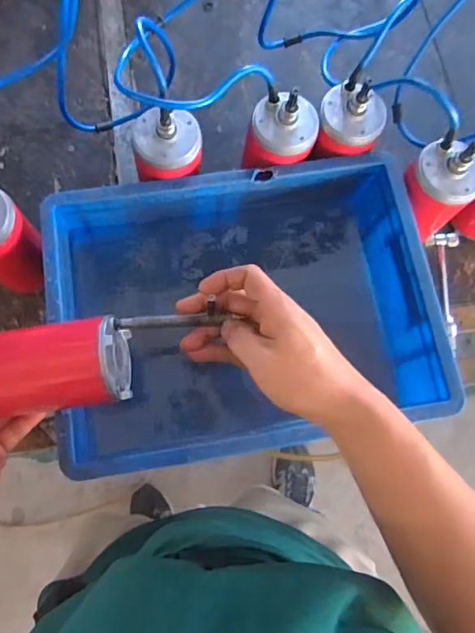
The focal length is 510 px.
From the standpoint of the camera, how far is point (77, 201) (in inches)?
20.94

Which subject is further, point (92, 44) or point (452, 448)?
point (452, 448)

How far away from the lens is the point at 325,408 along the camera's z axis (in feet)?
1.290

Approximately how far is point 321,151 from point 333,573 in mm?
419

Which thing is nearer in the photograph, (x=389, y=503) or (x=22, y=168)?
(x=389, y=503)

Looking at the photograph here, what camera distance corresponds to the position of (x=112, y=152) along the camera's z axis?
2.281 feet

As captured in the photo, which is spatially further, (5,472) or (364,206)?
(5,472)

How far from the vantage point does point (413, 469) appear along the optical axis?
37.1 centimetres

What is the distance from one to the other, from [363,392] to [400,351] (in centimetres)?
24.3

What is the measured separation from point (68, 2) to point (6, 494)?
119.4 centimetres

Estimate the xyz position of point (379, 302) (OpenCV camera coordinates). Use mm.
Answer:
(174, -19, 642)

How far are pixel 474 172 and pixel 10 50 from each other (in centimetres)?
65.8

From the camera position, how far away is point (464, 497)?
1.225 ft

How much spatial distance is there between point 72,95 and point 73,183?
0.454ft

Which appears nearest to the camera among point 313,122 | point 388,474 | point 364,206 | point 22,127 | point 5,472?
point 388,474

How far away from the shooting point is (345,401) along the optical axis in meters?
0.387

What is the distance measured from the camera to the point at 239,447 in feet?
1.607

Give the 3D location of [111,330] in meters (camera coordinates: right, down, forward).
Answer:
(-0.110, 0.011, 0.431)

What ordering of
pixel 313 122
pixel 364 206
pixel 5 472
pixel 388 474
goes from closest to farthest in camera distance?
pixel 388 474 < pixel 313 122 < pixel 364 206 < pixel 5 472

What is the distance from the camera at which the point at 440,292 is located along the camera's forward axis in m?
0.690

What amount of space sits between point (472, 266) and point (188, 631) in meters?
0.603

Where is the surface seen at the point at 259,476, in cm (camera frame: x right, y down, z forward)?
(5.2, 40.8, 133.1)

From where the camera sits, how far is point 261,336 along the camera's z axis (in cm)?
40.6
